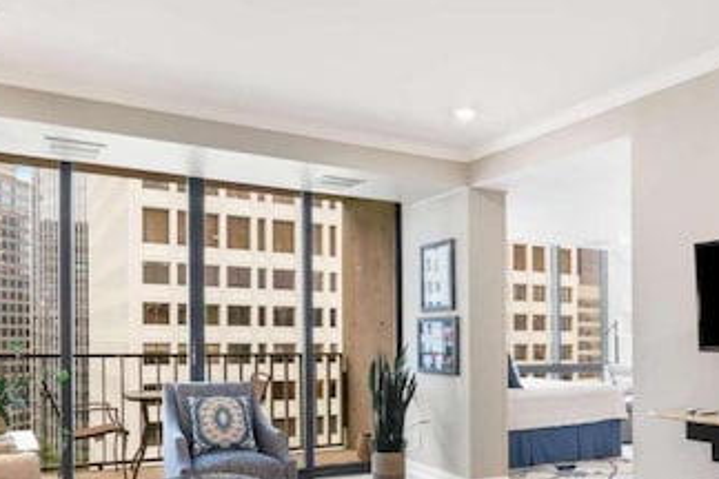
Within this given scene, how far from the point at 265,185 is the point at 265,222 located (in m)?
0.55

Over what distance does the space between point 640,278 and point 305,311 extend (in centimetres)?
294

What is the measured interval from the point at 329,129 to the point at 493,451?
9.14 ft

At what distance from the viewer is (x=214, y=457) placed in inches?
160

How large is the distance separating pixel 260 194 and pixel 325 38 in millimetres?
2574

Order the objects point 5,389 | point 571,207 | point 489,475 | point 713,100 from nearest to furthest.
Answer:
point 713,100 < point 5,389 < point 489,475 < point 571,207

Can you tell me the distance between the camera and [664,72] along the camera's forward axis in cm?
385

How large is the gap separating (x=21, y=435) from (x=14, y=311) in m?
1.26

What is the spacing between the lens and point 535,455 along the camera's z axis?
19.2 ft

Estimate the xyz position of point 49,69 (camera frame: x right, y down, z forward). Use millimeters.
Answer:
(-1728, -921, 3912)

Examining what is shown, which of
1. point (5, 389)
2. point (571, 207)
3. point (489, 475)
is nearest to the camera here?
point (5, 389)

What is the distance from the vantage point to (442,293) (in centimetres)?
557

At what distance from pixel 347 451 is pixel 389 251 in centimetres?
197

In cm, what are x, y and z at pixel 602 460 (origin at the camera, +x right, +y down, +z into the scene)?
(235, 215, 625)

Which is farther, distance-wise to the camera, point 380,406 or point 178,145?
point 380,406

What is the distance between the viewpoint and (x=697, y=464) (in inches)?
134

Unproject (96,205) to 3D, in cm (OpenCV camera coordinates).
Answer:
(-203, -24, 527)

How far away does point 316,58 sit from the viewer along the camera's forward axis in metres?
3.75

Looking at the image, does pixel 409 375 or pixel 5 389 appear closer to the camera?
pixel 5 389

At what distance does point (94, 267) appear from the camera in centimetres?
523

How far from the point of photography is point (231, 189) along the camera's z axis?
5.73 m

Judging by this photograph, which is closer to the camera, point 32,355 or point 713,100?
point 713,100

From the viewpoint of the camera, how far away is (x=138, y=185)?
550 centimetres
